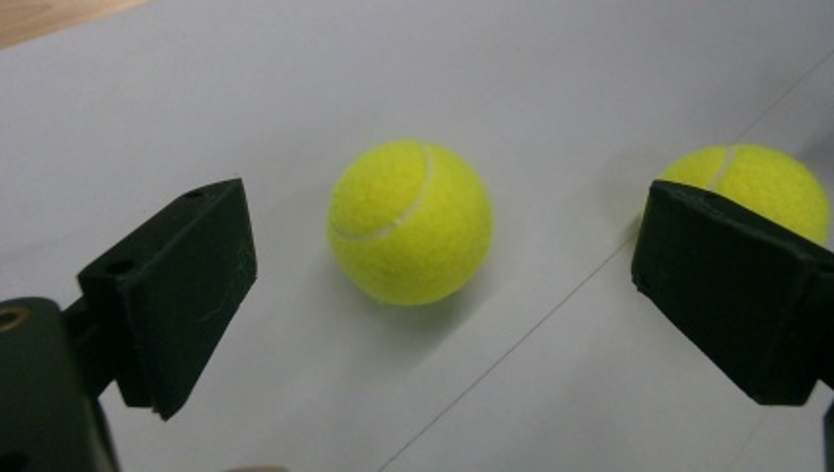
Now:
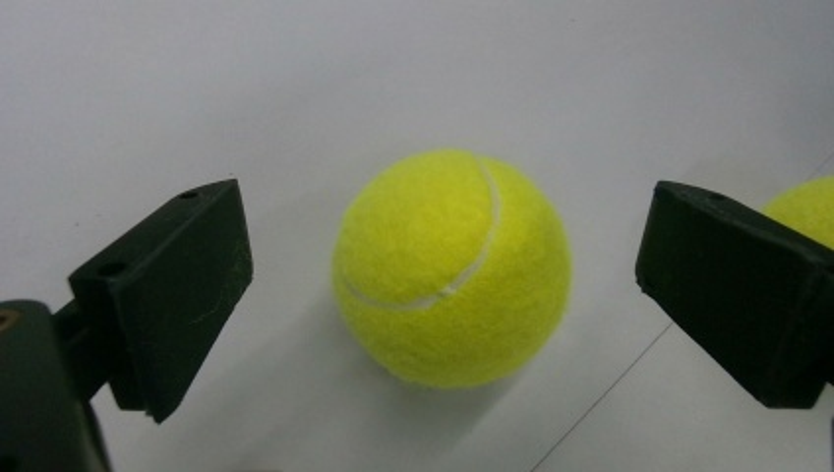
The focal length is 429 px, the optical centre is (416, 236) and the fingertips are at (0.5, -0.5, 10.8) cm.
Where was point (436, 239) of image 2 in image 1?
[390, 190]
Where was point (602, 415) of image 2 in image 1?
[536, 339]
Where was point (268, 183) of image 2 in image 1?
[275, 181]
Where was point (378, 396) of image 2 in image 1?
[366, 324]
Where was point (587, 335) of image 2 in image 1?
[525, 282]
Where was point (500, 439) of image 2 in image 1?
[458, 355]
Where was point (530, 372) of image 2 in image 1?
[480, 308]
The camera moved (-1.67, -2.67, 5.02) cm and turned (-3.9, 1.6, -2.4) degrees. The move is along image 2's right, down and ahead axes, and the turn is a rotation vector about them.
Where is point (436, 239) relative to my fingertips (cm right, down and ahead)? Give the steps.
Match in image 1: (390, 190)
Lens distortion: small
With the camera's turn undone = (390, 190) rotated by (3.9, -1.6, 2.4) degrees = (380, 159)
Parallax in y = 159 − 239 = -80 px
Pixels from centre = 159 − 236 = -77 px
Depth = (focal length × move down − pixels from centre × move ahead) ÷ parallax = (429 × (-2.67) − (-77) × 5.02) ÷ (-80) = (-1145.43 − (-386.54)) ÷ (-80) = -758.89 ÷ (-80) = 9.5 cm
Right of the camera = (x − centre x) × depth ÷ focal length = (436 − 416) × 9.5 ÷ 429 = 0.4 cm
Down from the camera = (y − centre y) × depth ÷ focal length = (239 − 236) × 9.5 ÷ 429 = 0.1 cm
From the fingertips = (right, down, depth) − fingertips = (0.4, 0.1, 9.5) − (0.5, -0.5, 10.8) = (-0.1, 0.6, -1.3) cm
Would closing now pinch that exact spot? yes
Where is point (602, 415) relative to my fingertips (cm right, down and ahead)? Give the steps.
Match in image 1: (536, 339)
Lens distortion: small
With the camera's turn undone = (536, 339) rotated by (3.9, -1.6, 2.4) degrees = (518, 313)
Parallax in y = 313 − 415 = -102 px
Pixels from centre = 313 − 236 = 77 px
Depth = (focal length × move down − pixels from centre × move ahead) ÷ parallax = (429 × (-2.67) − 77 × 5.02) ÷ (-102) = (-1145.43 − 386.54) ÷ (-102) = -1531.97 ÷ (-102) = 15.0 cm
Right of the camera = (x − centre x) × depth ÷ focal length = (602 − 416) × 15.0 ÷ 429 = 6.5 cm
Down from the camera = (y − centre y) × depth ÷ focal length = (415 − 236) × 15.0 ÷ 429 = 6.3 cm
From the fingertips = (right, down, depth) − fingertips = (6.5, 6.3, 15.0) − (0.5, -0.5, 10.8) = (6.0, 6.8, 4.2) cm
Would closing now pinch that exact spot? no
